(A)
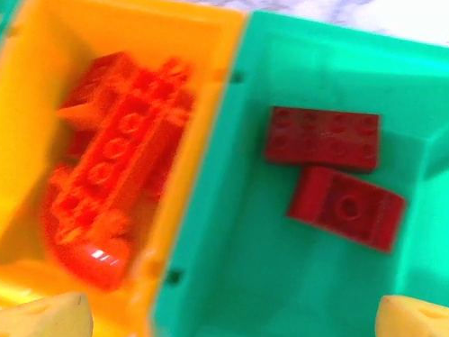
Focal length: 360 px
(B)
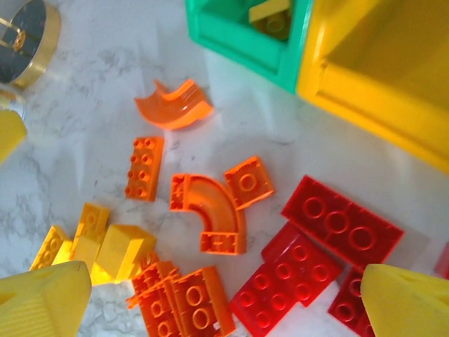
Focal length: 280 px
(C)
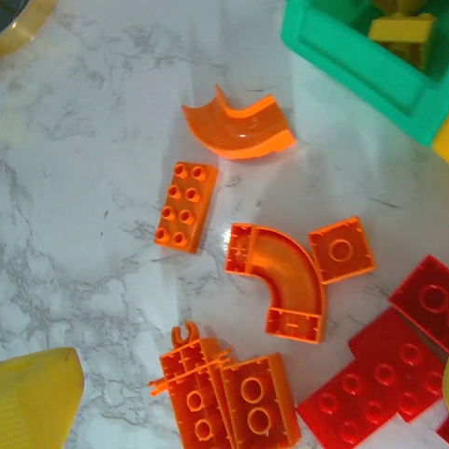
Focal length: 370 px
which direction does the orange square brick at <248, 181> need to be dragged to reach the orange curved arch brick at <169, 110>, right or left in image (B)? Left.
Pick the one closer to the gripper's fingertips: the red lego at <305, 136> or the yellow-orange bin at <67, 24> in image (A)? The red lego.
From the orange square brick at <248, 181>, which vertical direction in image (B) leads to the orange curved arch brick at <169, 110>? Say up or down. Up.
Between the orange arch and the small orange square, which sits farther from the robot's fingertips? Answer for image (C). The orange arch.
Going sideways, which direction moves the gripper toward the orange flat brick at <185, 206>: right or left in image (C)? Left.
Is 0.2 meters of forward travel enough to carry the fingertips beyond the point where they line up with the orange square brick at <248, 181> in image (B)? Yes.
